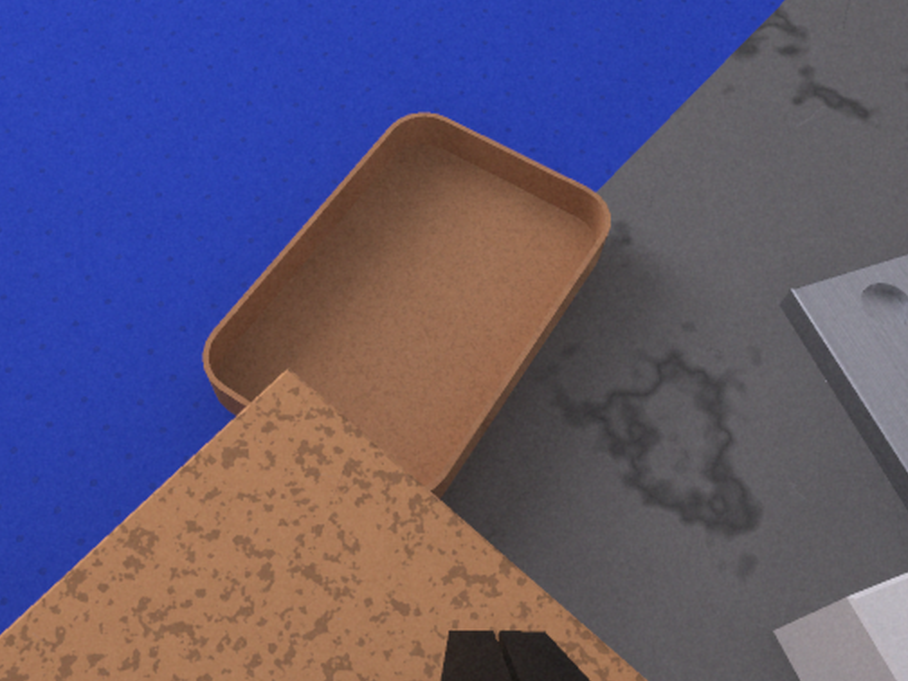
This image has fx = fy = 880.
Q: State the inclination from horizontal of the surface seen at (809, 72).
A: 0°.
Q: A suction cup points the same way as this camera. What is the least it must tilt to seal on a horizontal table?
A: 28°.
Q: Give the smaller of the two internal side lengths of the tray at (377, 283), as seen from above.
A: 7 cm.
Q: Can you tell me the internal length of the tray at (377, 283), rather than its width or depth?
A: 11 cm.
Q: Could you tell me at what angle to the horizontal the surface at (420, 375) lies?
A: 0°.
